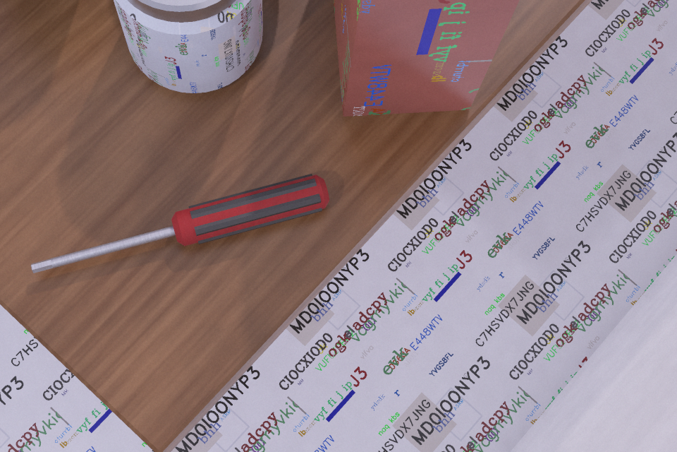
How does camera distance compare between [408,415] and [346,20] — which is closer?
[346,20]

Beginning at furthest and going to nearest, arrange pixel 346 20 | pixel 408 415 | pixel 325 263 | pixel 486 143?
pixel 486 143
pixel 408 415
pixel 325 263
pixel 346 20

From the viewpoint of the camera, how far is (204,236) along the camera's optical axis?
0.559m

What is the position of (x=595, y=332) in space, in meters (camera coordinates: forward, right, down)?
(1.425, 0.328, 0.136)

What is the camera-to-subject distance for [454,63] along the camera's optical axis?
0.535 m

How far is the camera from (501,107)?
1.499 metres

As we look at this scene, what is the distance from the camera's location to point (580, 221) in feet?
4.799

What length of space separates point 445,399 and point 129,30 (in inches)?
36.88

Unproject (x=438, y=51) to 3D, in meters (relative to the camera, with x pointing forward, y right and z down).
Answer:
(0.519, 0.046, -0.081)

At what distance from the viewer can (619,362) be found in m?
1.166

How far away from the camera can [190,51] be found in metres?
0.535

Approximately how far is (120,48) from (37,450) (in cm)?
87.4

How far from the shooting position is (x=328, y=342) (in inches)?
55.28

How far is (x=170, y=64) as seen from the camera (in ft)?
1.814

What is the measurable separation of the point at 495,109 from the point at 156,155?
97.2cm

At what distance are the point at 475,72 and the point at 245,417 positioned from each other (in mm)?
902

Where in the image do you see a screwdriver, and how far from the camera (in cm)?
(221, 217), 55.7 cm

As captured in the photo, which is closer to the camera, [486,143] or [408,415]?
[408,415]
